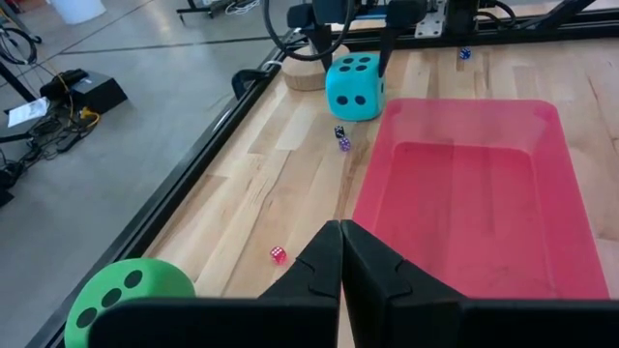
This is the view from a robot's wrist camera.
### To drop the bright green die seen at [136, 278] out of the shot soonest, which way should the camera pan, right or left?
Right

### Would a student be correct in claiming the camera is closer to the teal die seen at [355, 85] than to the bright green die seen at [136, 278]?
No

### To shift a zoomed-in viewing window from the bright green die seen at [136, 278] over to the tiny purple die seen at [344, 143], would the window move left or right?
Right

### Reading the image line by line, starting at the top like a page of text, which of the teal die seen at [355, 85] or the bright green die seen at [136, 278] comes earlier?
The teal die

### Cutting a taut straight cable from the camera to each object, which object, the tiny purple die seen at [344, 143] or the bright green die seen at [136, 278], gets the shorter cable?
The bright green die

### If the photo were read like a map with north at the top, which of the teal die seen at [355, 85] or the tiny purple die seen at [344, 143] would be further north?
The teal die

